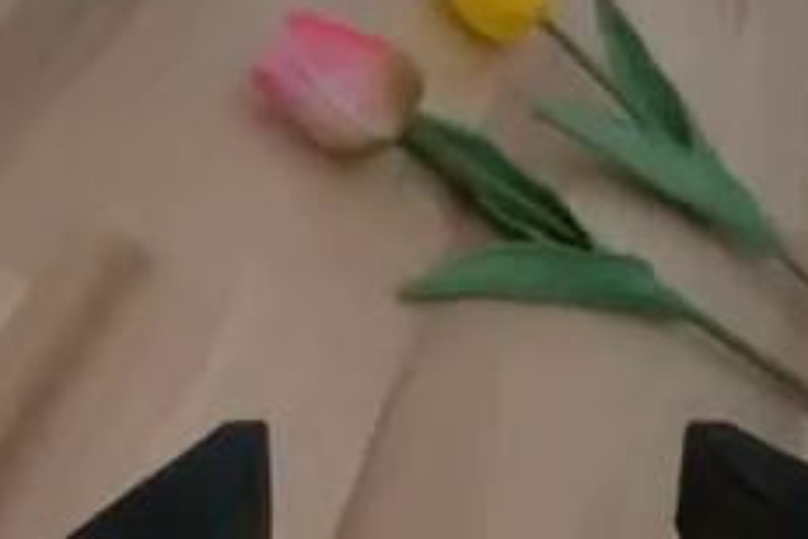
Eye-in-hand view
the bloom at (341, 78) grip opening ... 4.5 cm
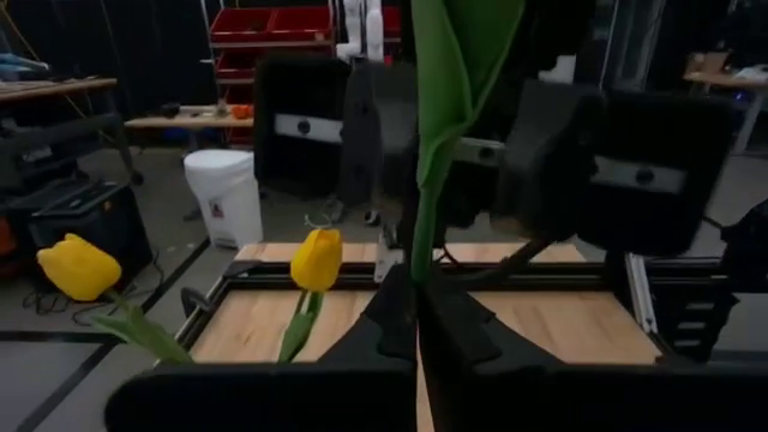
the yellow tulip at (316, 263) grip opening ... 3.3 cm
